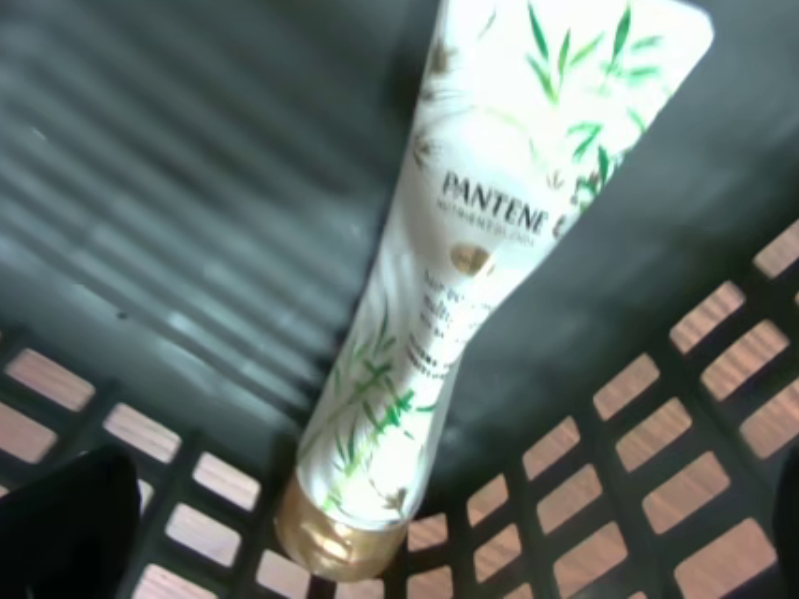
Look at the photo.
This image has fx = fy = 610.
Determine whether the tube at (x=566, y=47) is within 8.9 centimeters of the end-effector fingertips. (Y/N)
N
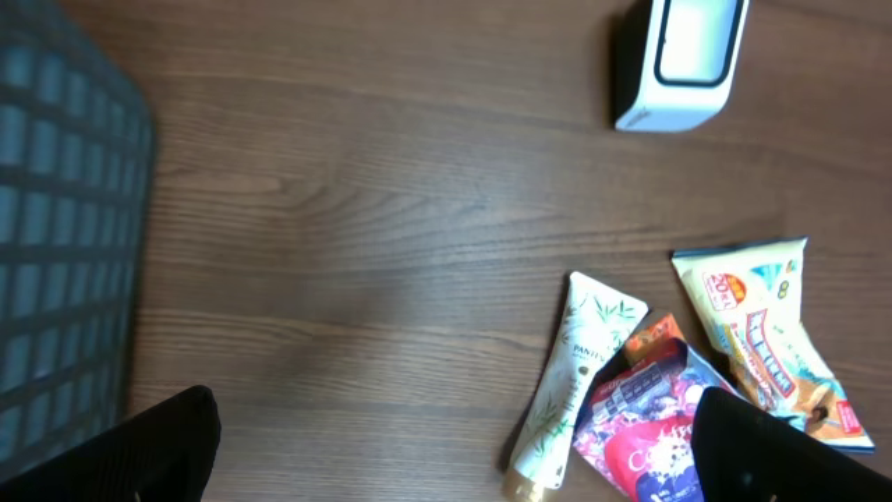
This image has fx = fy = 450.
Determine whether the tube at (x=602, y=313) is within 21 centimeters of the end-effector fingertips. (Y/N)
N
